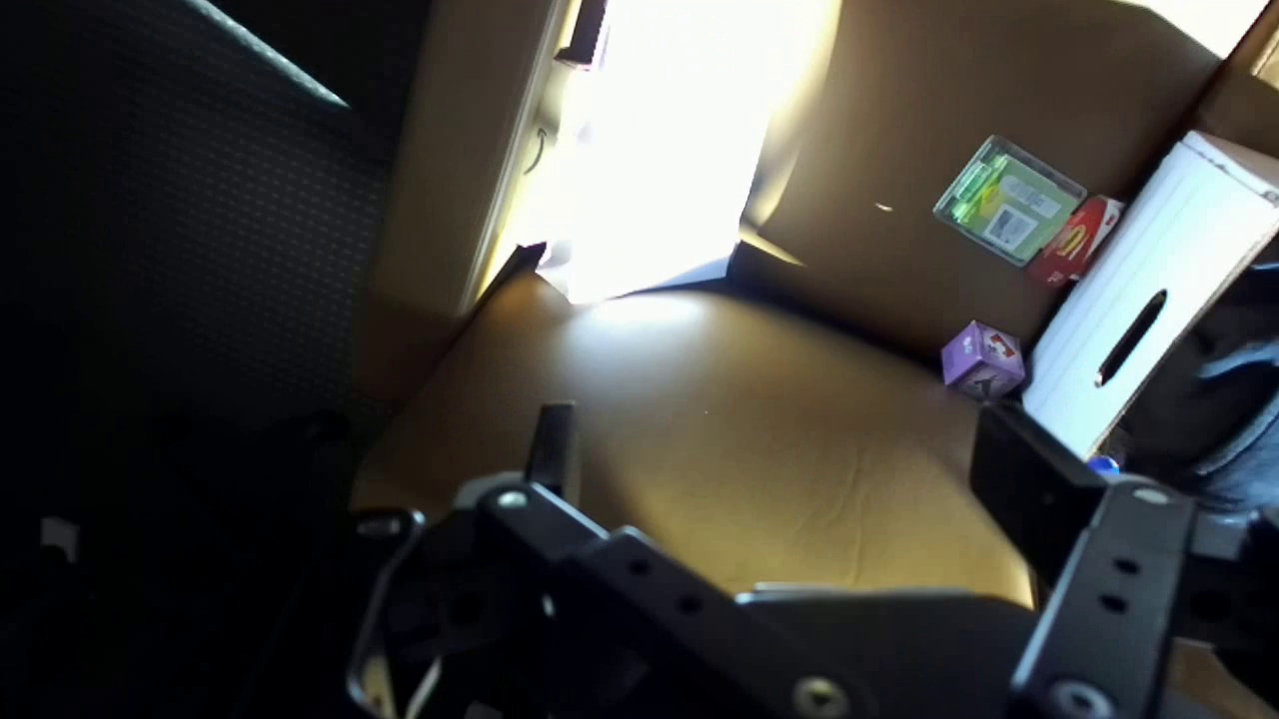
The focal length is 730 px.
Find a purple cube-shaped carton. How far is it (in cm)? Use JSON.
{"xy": [984, 360], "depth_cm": 82.1}
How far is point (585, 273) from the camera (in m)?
0.709
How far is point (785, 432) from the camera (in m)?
0.688
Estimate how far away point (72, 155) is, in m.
1.331
